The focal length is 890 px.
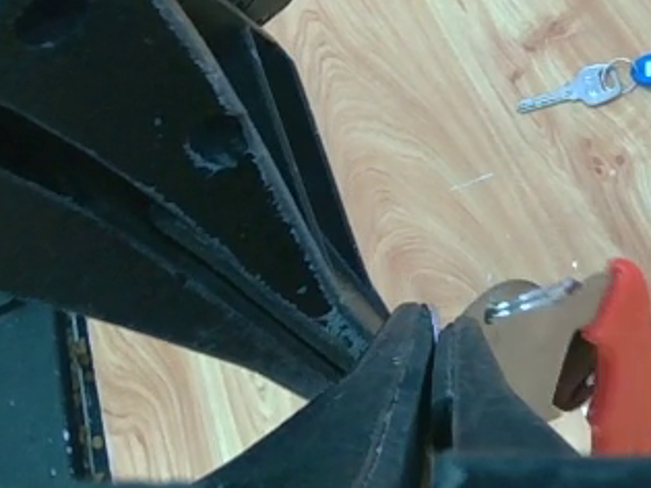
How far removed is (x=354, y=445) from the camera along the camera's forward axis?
0.295 ft

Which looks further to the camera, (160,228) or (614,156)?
(614,156)

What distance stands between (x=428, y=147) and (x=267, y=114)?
1.020ft

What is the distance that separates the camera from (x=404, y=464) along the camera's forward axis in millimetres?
90

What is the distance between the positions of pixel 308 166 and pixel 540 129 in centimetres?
28.8

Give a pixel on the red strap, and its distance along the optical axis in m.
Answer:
(616, 352), 0.178 m

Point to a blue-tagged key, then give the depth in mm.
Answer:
(639, 73), 423 mm

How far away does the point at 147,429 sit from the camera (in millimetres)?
441

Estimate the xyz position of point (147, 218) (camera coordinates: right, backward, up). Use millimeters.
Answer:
(-23, -126, 4)

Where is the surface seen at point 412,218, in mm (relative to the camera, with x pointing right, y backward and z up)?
(44, -440, 13)

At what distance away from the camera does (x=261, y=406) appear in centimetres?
42.3

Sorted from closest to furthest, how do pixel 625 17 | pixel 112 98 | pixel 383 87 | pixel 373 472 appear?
pixel 373 472 < pixel 112 98 < pixel 625 17 < pixel 383 87

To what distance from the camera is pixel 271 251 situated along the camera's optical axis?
13.4 cm

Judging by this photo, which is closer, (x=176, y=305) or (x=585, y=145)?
(x=176, y=305)

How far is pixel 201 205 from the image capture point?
4.89 inches

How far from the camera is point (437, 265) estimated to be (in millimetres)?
422

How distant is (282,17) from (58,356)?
0.231 metres

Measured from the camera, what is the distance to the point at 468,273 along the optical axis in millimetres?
414

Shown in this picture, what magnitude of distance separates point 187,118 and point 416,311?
0.176ft
